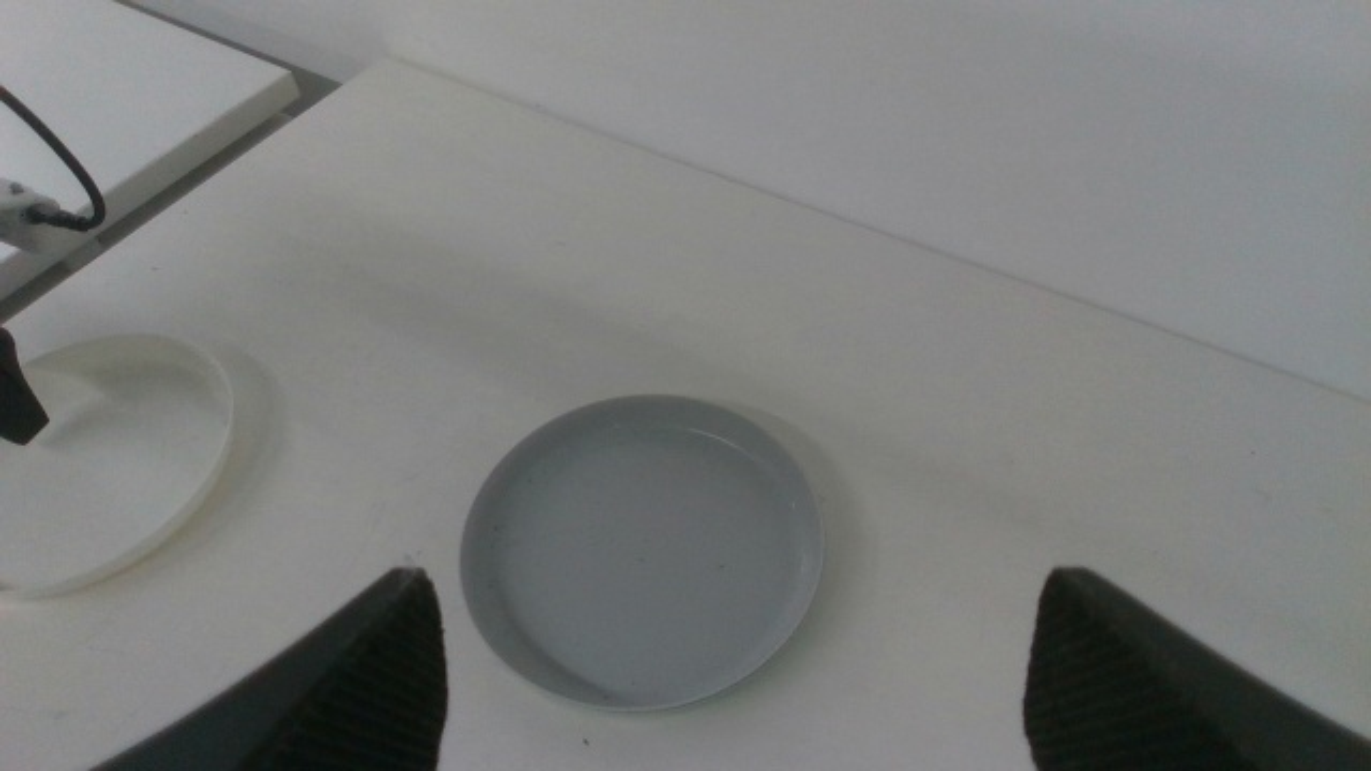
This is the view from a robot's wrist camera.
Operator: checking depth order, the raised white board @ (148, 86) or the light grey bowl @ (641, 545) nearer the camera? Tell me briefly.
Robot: The light grey bowl is closest.
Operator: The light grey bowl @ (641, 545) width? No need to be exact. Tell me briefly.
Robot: That'd be about 189 millimeters.
